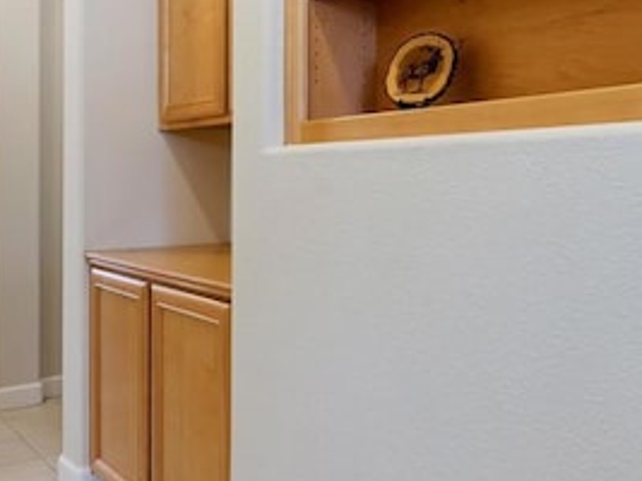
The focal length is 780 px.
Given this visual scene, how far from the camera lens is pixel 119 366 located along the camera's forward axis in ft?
8.45

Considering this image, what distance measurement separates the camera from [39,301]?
395 centimetres

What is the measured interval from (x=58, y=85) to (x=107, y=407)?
190 centimetres

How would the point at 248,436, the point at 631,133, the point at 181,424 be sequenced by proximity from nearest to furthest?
the point at 631,133
the point at 248,436
the point at 181,424

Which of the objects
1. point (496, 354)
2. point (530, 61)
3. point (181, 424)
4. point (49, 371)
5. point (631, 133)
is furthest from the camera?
point (49, 371)

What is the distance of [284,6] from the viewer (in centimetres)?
169

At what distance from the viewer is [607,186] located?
1023 mm

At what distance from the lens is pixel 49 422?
3701mm

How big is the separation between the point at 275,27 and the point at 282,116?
0.66ft

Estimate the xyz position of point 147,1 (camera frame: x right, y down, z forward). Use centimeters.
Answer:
(-64, -89, 282)

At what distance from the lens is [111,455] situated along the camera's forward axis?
2.66 metres

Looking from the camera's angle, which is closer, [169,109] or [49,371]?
[169,109]

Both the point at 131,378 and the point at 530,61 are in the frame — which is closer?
the point at 530,61

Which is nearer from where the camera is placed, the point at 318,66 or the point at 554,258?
the point at 554,258

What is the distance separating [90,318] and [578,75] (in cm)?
199

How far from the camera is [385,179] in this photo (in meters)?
1.40

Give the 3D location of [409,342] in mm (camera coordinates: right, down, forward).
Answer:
(157, 173, 1376)

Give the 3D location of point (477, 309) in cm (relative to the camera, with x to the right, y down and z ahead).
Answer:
(25, 10, 123)

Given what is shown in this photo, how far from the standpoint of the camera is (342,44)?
69.1 inches

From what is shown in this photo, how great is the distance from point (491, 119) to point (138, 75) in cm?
187

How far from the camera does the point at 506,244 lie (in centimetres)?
118

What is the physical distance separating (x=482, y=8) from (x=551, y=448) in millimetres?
889

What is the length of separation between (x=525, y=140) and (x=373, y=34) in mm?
767
